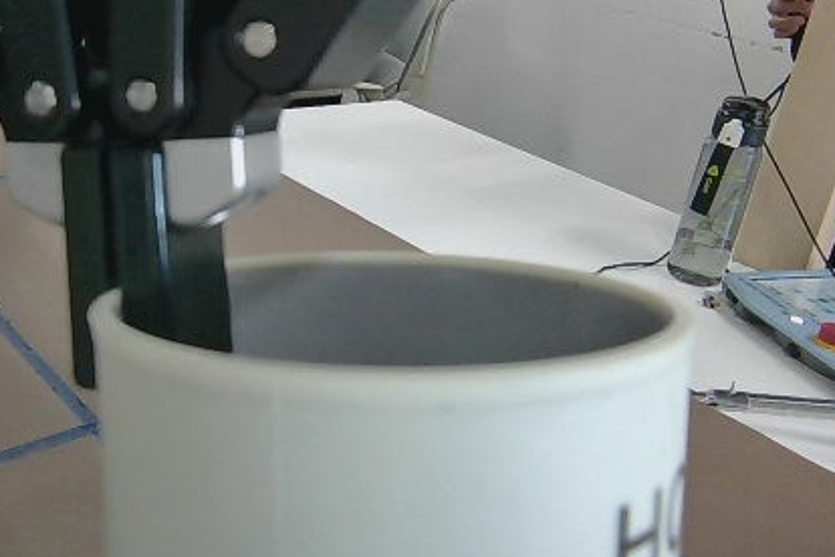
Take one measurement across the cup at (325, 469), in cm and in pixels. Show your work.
True span ≈ 8.7 cm
Edge pixels: (103, 469), (682, 469)
Span in pixels = 682 - 103 = 579 px
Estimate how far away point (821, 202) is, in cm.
119.5
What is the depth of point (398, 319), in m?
0.201
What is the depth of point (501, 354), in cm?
19.0
